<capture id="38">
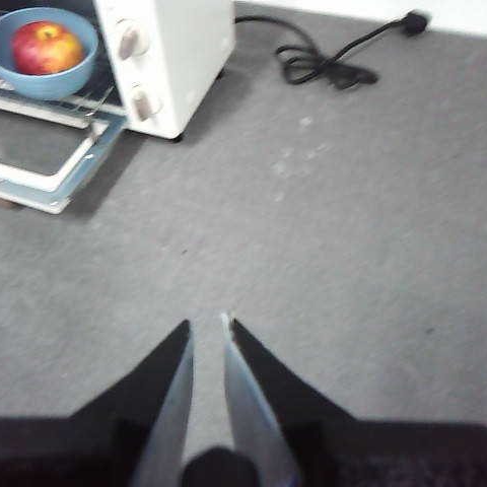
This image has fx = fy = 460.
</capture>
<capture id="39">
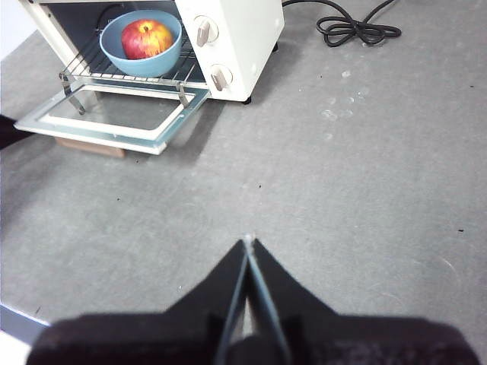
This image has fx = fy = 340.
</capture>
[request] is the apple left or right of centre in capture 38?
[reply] left
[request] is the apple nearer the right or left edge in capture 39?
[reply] left
